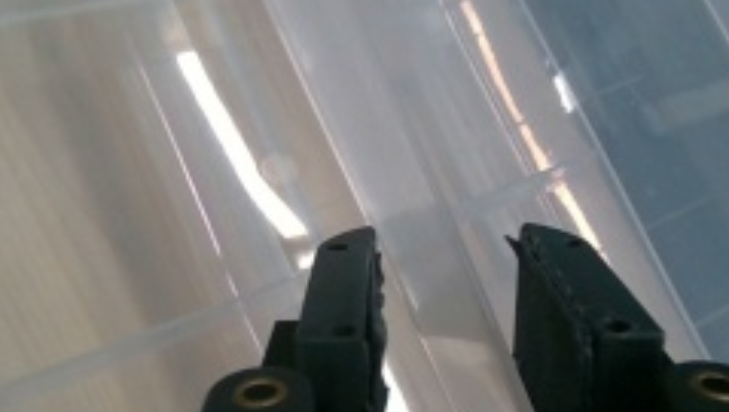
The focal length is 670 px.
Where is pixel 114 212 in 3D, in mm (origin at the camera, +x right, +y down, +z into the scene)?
(-99, 3, 267)

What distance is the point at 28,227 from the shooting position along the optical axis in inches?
10.02

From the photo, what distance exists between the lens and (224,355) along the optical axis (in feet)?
0.858

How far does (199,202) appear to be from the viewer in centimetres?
27.8

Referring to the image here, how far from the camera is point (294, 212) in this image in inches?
11.28

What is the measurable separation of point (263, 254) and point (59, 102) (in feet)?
0.337

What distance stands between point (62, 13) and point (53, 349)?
141mm

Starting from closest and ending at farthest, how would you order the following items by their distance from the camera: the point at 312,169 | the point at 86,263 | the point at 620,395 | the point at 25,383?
the point at 620,395
the point at 25,383
the point at 86,263
the point at 312,169

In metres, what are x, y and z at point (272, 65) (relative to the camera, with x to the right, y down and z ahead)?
(-0.041, -0.063, 0.306)

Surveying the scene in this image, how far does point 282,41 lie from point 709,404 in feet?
0.897

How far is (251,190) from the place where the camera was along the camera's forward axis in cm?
28.5

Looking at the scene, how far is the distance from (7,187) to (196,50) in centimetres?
9.7

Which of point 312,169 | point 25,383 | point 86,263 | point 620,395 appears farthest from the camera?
point 312,169

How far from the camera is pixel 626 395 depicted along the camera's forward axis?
73 mm

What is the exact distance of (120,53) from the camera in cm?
29.0

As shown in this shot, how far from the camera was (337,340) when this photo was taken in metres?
0.076

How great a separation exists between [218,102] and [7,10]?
0.091m

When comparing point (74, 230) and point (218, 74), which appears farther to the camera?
point (218, 74)

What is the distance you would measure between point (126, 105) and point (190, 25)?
0.158ft

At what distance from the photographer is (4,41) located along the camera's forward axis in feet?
0.907

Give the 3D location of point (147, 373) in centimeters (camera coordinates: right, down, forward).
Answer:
(-8.1, 6.3, 25.1)

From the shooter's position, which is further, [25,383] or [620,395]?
[25,383]
